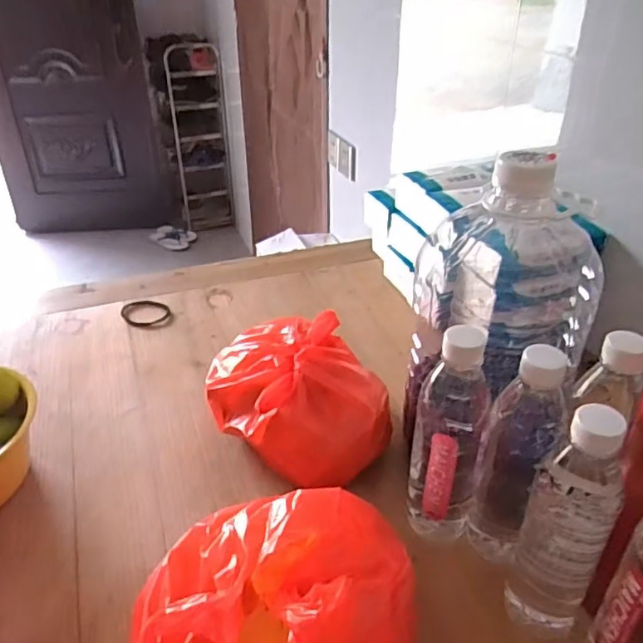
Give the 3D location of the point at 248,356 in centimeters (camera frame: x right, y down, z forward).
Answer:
(-8.1, 3.9, 66.4)

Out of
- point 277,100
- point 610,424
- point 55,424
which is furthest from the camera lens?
point 277,100

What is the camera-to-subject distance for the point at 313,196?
1806 millimetres

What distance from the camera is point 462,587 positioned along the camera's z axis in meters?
0.524

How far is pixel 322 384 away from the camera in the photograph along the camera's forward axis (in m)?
0.613

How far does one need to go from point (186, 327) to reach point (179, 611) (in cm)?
48.3

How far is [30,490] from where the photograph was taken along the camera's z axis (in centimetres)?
62.7

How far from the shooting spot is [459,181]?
840 mm

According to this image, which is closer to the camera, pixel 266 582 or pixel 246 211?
pixel 266 582

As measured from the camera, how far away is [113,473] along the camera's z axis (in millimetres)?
648

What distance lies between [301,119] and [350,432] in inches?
52.81

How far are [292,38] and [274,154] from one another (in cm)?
49.2

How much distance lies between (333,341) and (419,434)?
0.545 ft

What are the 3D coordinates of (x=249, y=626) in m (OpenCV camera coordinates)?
(-0.058, 0.246, 0.480)

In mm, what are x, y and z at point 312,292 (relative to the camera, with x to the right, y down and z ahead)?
(-14, -47, 956)

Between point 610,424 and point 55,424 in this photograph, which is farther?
point 55,424

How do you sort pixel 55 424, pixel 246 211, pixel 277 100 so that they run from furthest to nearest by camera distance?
pixel 246 211 > pixel 277 100 > pixel 55 424

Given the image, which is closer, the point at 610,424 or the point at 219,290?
the point at 610,424

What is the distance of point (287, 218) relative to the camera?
2054mm

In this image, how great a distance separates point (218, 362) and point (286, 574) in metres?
0.279

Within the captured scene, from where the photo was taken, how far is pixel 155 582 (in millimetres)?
484

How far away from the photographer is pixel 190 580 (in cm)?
48.3

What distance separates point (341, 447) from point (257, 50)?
1.795m
